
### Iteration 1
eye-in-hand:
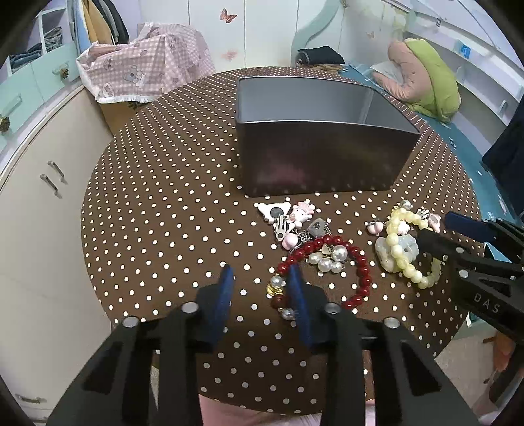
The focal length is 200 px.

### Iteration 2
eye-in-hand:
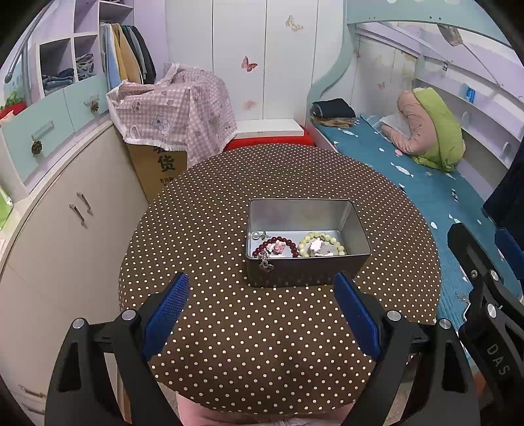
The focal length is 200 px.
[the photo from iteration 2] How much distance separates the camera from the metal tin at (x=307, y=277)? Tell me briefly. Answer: 234mm, roughly.
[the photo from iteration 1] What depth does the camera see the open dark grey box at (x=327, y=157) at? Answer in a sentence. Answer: The camera is 134mm from the open dark grey box at (x=327, y=157).
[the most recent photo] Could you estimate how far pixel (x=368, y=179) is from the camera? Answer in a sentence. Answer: I'd say 424mm.
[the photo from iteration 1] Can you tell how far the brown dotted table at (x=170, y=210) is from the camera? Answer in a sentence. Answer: It's roughly 159mm from the lens.
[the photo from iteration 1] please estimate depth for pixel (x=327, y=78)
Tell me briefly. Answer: About 348mm from the camera.
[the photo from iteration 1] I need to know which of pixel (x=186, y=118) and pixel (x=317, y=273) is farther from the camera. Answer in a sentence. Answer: It would be pixel (x=186, y=118).
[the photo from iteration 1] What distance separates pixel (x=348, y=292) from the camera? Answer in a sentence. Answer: It's 121mm away.
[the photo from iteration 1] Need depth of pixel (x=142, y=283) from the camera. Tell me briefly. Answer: Looks like 124mm.
